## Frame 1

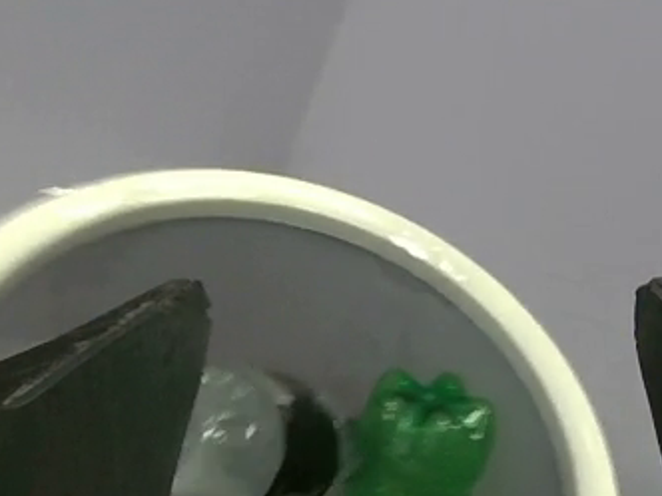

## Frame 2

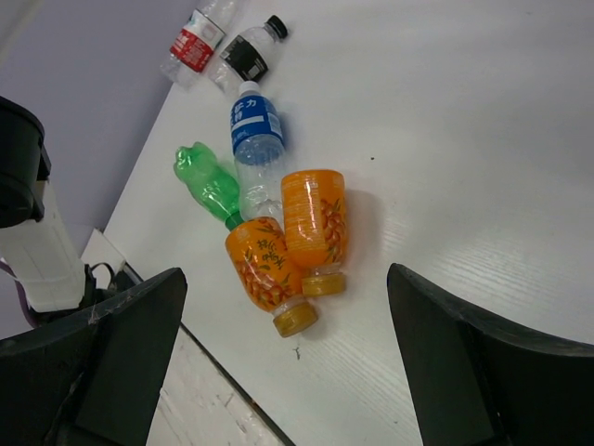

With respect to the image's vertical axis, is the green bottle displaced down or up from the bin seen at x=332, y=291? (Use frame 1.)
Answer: Down.
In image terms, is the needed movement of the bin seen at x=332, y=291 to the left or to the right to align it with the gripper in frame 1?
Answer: Right.
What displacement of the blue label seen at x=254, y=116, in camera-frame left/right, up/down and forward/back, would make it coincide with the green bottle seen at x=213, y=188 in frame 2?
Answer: Left by 2.2 in, then down by 3.3 in, then forward by 1.1 in.
